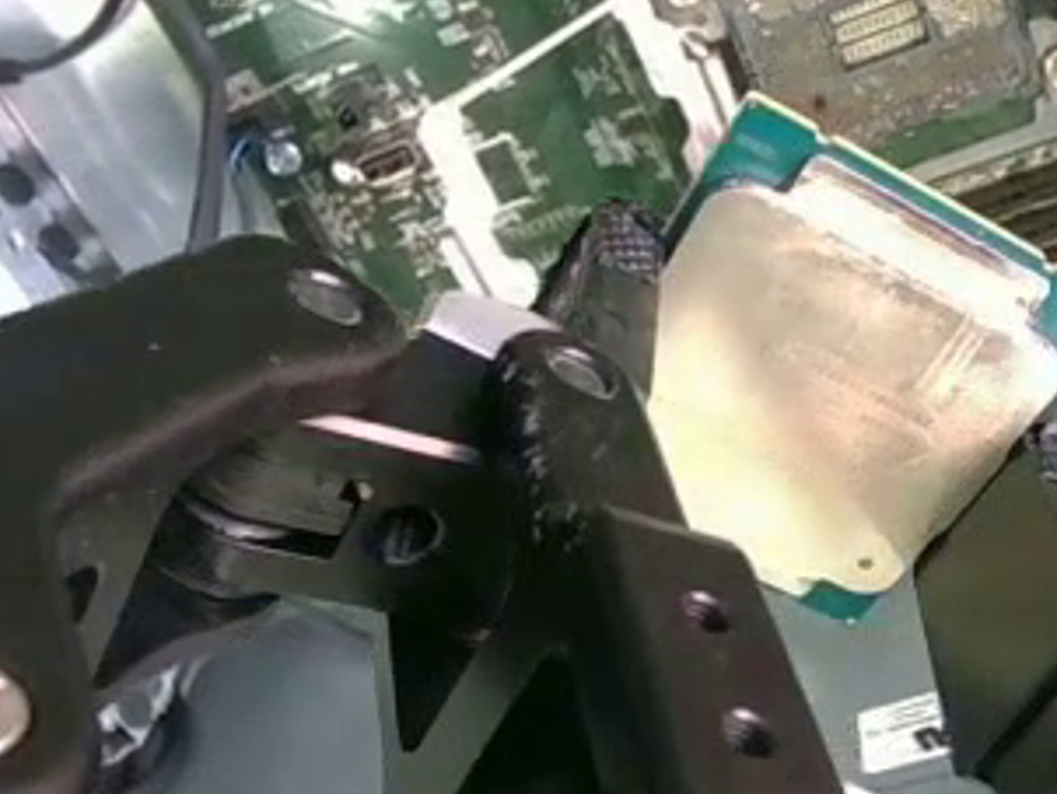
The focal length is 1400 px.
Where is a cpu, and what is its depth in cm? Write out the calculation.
Position in the image: (859, 376)
Edge pixels: (658, 274), (994, 468)
Span in pixels = √((994 - 658)² + (468 - 274)²) = 388 px
Actual span ≈ 4.2 cm
Depth = focal length × actual span / span in pixels = 1400 × 4.2 / 388 = 15.2 cm
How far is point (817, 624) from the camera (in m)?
0.292
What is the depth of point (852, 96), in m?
0.300
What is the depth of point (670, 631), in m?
0.083
